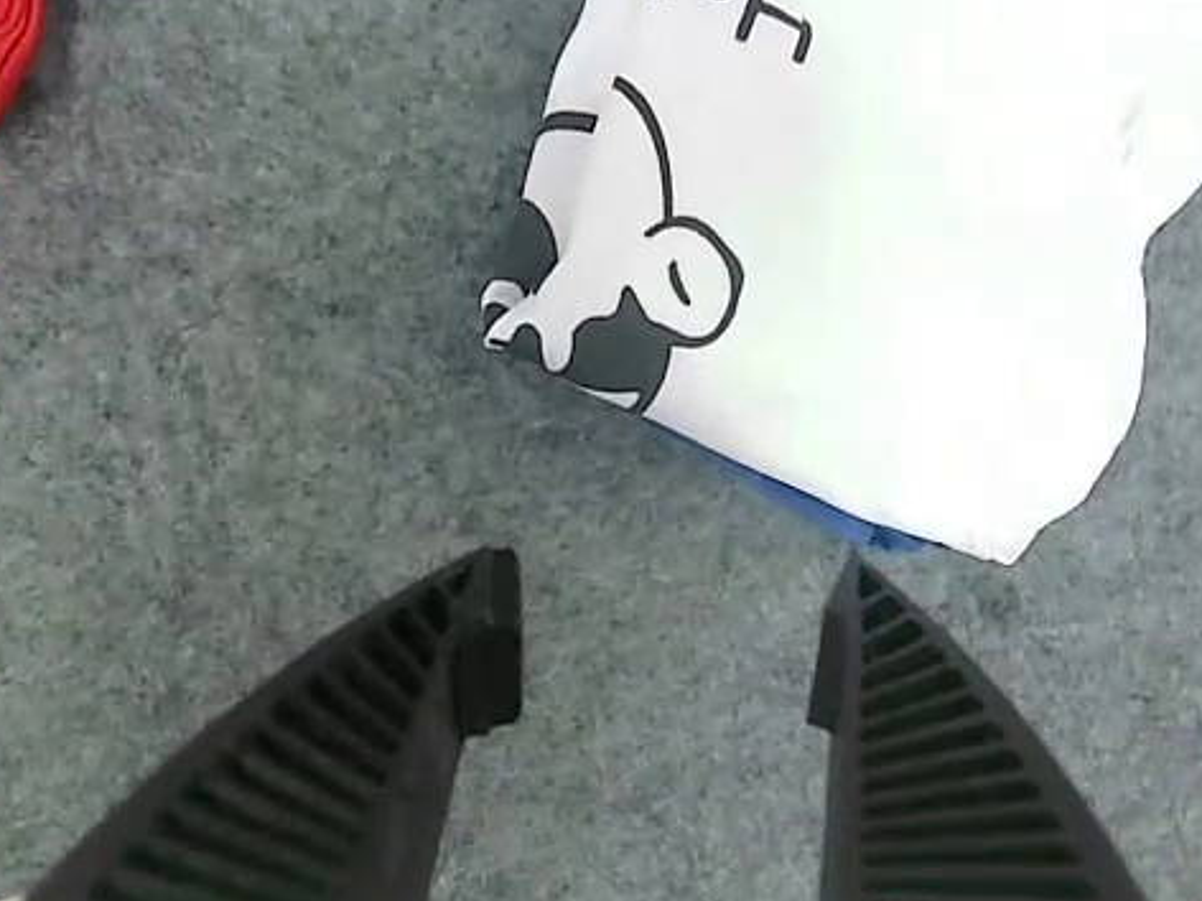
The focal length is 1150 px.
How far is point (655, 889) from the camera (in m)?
0.288
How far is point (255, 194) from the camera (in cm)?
26.9
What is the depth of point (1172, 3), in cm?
26.4
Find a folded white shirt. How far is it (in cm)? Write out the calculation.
Position in the image: (907, 174)
Edges: (572, 32), (1142, 265)
Size in the image = sqrt((1142 - 572)**2 + (265 - 32)**2) = 616 px
True size ~ 14.0 cm
Depth = focal length * true size / size in the image = 1150 * 14.0 / 616 = 26.1 cm
